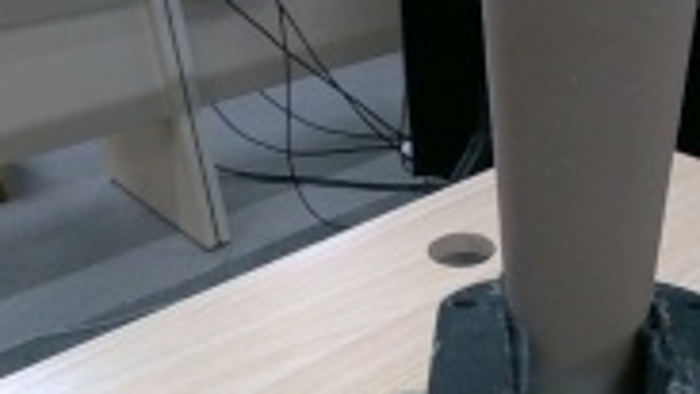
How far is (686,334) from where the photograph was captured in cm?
8.7

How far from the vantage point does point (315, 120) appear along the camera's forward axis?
2297mm

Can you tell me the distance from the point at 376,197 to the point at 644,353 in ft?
6.038

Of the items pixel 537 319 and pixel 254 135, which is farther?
pixel 254 135

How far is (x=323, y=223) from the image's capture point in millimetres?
1847

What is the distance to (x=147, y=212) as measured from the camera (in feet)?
6.494

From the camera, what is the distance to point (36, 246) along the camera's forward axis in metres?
1.877

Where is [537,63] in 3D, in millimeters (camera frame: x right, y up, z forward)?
(17, 12, 73)

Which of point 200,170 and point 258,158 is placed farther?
point 258,158

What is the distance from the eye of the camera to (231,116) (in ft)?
7.625

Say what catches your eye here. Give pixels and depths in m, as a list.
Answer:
- pale handle (583, 120): 0.074 m

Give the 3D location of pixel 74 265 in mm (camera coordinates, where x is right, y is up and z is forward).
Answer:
(-540, -144, 1787)

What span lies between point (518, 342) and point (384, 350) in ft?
1.357

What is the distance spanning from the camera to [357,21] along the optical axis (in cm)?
181.2

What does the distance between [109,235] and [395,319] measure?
146.8cm

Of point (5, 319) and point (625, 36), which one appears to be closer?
point (625, 36)

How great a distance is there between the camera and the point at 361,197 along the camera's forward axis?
194.1cm

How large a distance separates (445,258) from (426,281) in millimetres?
35
